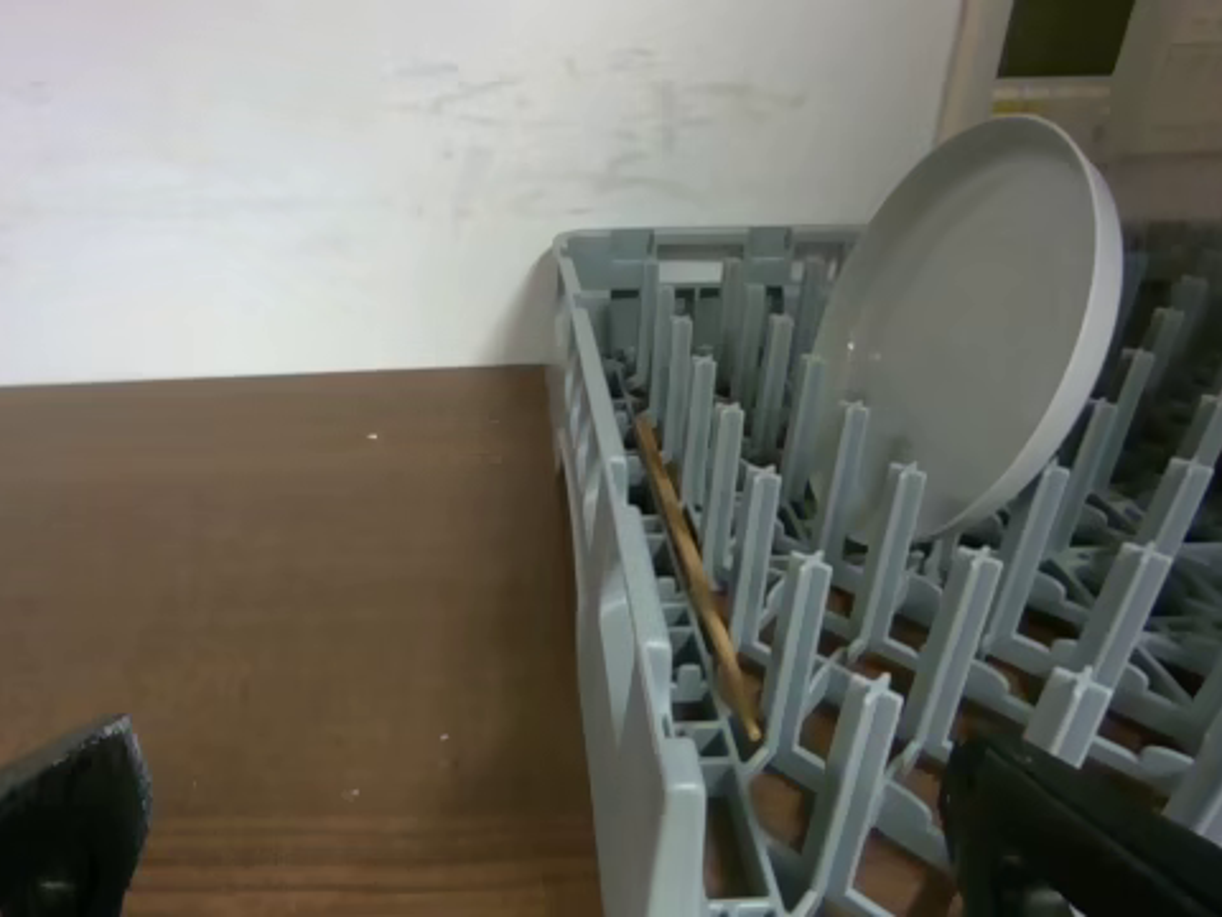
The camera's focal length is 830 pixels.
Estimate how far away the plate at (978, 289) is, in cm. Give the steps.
Actual size: about 17.8 cm
Opposite edges: (860, 542), (1063, 136)
Size in pixels = sqrt((1063 - 860)^2 + (542 - 136)^2) = 454 px
Depth = focal length * actual size / size in pixels = 830 * 17.8 / 454 = 32.5 cm
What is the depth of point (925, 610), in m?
0.345
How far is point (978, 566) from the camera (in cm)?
25.5
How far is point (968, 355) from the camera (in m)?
0.353
